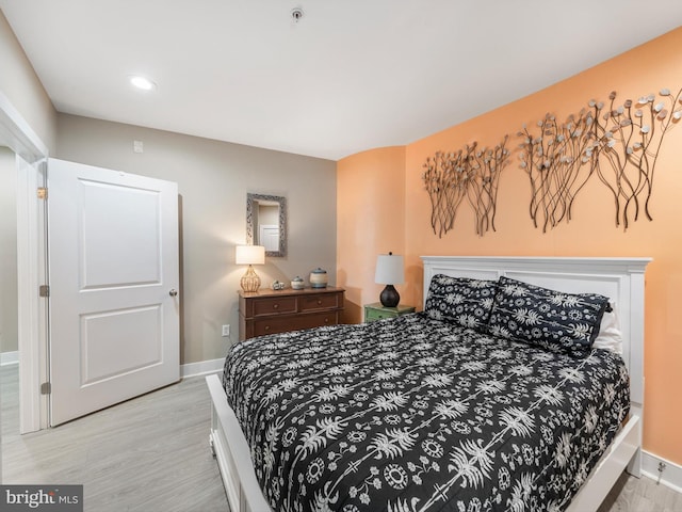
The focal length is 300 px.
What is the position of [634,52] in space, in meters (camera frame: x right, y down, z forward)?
(1.79, -1.24, 1.81)

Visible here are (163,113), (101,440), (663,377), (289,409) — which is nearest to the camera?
(289,409)

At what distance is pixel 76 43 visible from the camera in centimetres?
174

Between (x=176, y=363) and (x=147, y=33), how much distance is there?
8.78ft

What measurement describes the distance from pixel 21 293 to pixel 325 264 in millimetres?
2754

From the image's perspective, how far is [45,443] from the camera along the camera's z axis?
78.8 inches

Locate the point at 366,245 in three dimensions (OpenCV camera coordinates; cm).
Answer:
(30, -12, 359)

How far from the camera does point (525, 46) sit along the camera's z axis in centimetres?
177

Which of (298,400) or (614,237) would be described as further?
(614,237)

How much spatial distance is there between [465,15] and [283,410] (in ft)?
6.76

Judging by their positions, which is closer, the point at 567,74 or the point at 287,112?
the point at 567,74

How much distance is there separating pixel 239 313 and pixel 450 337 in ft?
7.55

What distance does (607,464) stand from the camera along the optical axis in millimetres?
1437

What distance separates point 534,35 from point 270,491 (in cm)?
255

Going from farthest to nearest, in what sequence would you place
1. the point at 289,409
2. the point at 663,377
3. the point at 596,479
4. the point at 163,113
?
the point at 163,113
the point at 663,377
the point at 596,479
the point at 289,409

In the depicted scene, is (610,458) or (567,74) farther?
(567,74)

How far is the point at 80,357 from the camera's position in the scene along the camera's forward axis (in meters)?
2.34

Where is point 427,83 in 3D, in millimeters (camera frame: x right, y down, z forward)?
(632, -1252, 2156)

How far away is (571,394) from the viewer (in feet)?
4.14

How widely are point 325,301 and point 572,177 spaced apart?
248cm

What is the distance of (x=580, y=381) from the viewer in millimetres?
1367

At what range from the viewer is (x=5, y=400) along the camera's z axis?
2.55 metres

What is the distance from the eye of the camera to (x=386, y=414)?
1.06 m
